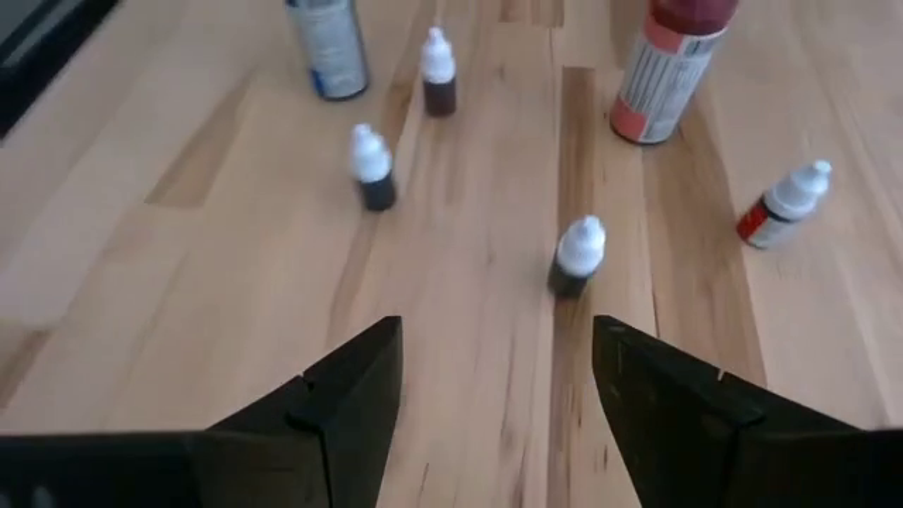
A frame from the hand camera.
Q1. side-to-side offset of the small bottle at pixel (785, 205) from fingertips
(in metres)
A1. Right: 0.131 metres

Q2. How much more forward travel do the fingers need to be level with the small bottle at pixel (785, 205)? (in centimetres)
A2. Approx. 9.3 centimetres

